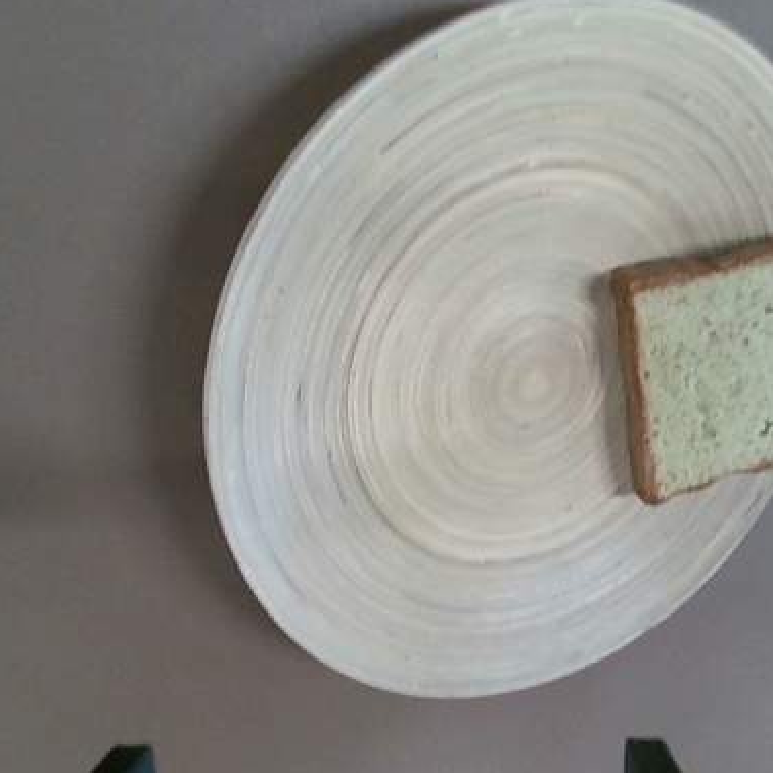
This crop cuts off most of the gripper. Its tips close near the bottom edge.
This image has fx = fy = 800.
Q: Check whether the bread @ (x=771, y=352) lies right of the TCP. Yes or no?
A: yes
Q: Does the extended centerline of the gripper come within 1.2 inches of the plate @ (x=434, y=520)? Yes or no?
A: yes
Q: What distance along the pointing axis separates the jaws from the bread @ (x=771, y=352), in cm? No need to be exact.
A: 20 centimeters
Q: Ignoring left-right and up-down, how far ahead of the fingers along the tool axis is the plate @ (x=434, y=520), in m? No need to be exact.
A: 0.19 meters
